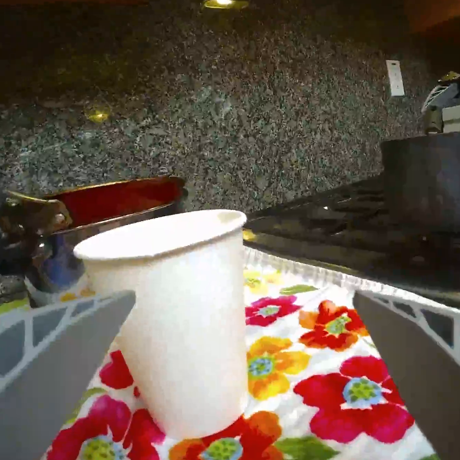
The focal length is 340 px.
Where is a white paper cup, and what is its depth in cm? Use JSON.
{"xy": [183, 340], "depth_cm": 15.0}
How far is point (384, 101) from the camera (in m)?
0.976
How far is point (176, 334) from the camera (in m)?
0.149
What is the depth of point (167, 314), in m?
0.145
